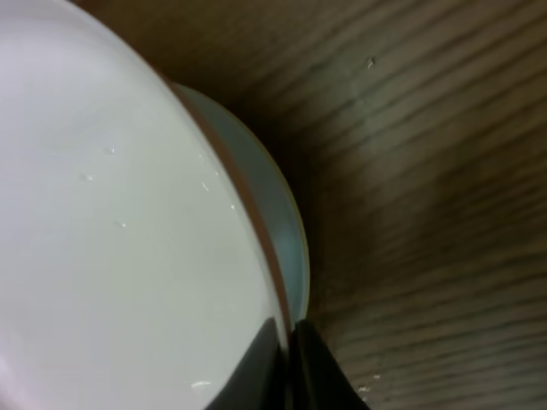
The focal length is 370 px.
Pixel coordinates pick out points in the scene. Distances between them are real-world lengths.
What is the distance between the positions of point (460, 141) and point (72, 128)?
152mm

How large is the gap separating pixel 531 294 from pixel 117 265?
17.1 cm

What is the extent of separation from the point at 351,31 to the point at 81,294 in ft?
0.516

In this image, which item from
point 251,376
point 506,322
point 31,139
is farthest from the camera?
point 506,322

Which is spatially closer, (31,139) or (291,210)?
(31,139)

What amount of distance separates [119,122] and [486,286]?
0.164 m

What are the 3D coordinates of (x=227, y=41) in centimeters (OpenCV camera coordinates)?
(-2.3, -8.2, 18.6)

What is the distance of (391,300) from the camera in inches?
7.02

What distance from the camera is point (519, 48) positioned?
0.475 ft

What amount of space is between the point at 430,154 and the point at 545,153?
0.045m

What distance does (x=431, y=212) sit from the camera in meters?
0.166

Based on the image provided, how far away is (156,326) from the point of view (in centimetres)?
13.3

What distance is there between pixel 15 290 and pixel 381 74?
178 mm

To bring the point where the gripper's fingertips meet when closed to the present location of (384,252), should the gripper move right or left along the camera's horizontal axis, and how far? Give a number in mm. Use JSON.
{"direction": "right", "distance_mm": 50}

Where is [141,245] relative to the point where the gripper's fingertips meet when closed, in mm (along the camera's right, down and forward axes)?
(-48, -21, 34)

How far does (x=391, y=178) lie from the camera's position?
6.67 inches

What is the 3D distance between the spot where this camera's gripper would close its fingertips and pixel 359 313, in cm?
10.1

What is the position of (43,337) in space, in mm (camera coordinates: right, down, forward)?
(-92, 53, 151)

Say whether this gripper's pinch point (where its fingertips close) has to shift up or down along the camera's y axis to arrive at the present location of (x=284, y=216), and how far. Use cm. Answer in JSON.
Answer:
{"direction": "up", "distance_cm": 2.9}

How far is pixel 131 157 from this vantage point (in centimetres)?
12.1

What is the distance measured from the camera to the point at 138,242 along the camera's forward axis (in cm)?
12.9

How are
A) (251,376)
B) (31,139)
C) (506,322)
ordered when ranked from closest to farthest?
(251,376) < (31,139) < (506,322)

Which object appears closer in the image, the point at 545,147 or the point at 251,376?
the point at 251,376

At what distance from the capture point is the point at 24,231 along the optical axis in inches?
5.61

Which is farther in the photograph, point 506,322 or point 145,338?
point 506,322

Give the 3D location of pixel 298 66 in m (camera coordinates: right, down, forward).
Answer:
(0.012, -0.066, 0.176)

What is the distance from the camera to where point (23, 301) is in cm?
15.0
